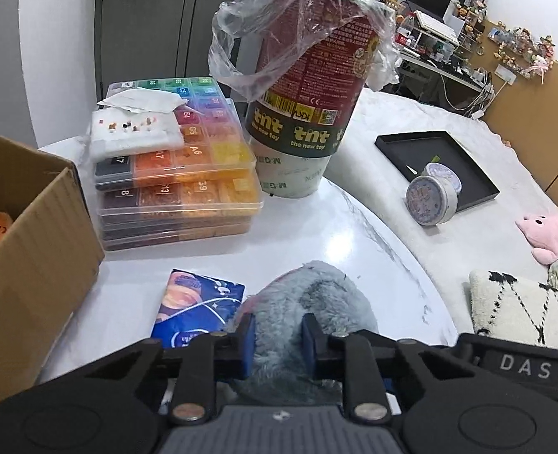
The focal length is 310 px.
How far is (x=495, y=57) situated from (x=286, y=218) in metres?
2.185

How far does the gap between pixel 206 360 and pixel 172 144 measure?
0.609 feet

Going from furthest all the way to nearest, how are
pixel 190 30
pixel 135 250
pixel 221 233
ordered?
pixel 190 30, pixel 221 233, pixel 135 250

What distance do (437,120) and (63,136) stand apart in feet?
5.450

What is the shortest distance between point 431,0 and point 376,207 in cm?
168.1

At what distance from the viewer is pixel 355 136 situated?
0.973 metres

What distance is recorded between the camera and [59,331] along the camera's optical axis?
0.144 metres

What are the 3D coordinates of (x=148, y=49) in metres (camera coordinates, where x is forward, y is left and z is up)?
(1.352, 0.683, 0.953)

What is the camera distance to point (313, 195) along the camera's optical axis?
32.8 cm

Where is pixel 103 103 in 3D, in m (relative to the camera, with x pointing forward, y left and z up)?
(0.244, 0.165, 0.119)

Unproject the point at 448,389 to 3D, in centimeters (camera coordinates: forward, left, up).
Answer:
(5.9, -4.1, -3.8)

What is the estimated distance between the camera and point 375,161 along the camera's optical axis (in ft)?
2.951

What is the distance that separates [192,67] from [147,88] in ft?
4.786

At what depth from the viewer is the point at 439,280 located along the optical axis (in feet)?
2.102

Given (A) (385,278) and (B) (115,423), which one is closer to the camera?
(B) (115,423)

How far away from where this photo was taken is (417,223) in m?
0.764

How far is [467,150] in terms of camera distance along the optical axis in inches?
47.96

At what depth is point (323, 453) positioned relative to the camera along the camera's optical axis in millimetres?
45

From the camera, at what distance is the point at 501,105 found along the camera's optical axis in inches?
60.40

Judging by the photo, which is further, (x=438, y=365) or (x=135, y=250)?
(x=135, y=250)

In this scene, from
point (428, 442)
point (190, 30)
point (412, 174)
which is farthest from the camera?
point (190, 30)

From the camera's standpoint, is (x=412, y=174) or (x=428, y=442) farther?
(x=412, y=174)

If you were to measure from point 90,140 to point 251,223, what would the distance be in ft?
0.499
